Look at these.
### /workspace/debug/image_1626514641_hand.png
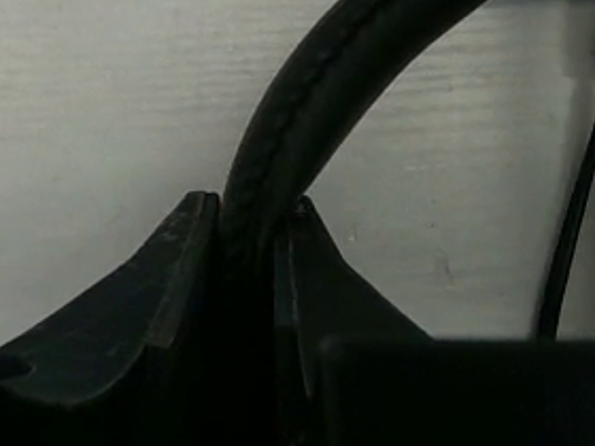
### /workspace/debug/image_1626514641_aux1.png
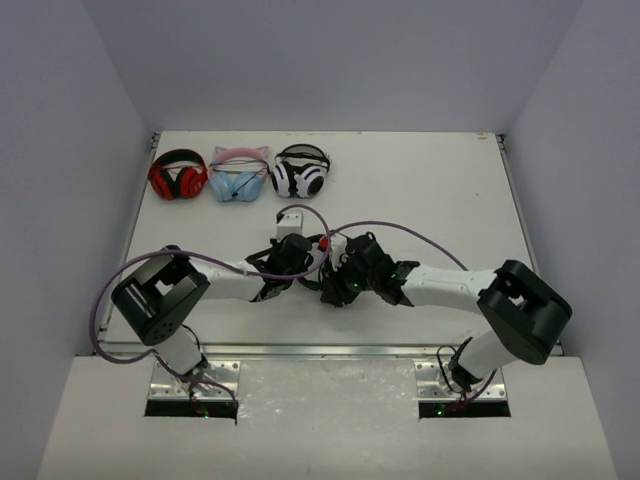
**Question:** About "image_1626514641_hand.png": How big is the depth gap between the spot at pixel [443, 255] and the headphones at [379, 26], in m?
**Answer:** About 0.042 m.

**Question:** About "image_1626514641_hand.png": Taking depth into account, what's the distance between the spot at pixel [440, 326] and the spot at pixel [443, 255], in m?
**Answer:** About 0.014 m.

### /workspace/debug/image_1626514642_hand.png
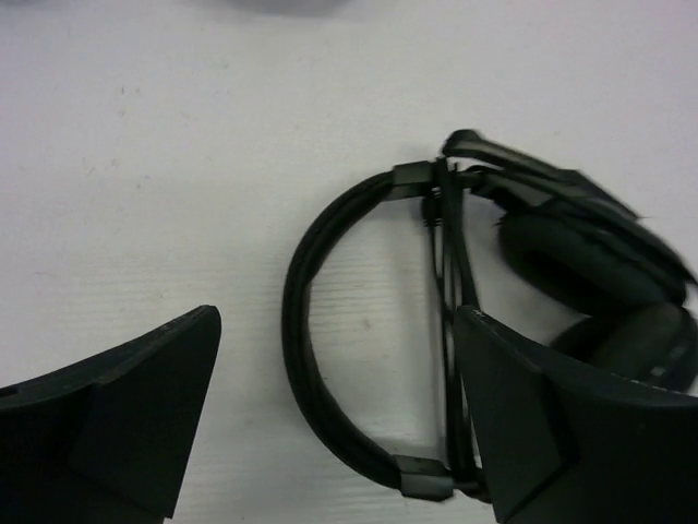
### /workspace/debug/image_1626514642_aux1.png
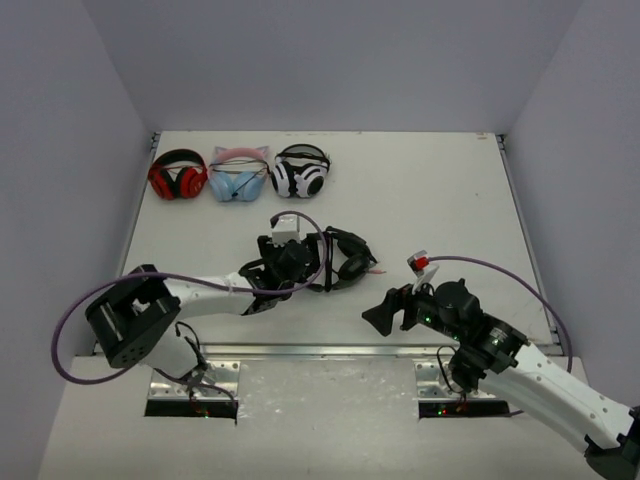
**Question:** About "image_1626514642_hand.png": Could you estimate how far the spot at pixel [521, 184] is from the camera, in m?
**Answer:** About 0.205 m.

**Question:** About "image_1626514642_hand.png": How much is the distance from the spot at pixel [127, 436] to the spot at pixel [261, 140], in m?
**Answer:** About 0.190 m.

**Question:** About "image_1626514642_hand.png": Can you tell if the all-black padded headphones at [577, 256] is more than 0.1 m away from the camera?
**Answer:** Yes.

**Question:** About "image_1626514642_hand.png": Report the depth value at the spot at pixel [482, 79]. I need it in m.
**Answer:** About 0.282 m.

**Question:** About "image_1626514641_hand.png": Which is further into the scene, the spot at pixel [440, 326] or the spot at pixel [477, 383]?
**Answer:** The spot at pixel [440, 326].

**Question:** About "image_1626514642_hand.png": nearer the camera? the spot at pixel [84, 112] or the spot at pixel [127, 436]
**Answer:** The spot at pixel [127, 436].

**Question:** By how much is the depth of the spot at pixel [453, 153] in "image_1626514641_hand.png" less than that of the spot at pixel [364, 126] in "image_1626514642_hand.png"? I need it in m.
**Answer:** 0.089 m.

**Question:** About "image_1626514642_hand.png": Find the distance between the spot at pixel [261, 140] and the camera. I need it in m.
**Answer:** About 0.245 m.

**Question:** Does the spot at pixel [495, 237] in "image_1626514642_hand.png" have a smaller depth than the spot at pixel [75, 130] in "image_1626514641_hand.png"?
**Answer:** No.

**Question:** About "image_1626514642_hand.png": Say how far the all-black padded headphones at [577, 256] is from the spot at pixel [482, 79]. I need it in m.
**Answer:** About 0.150 m.

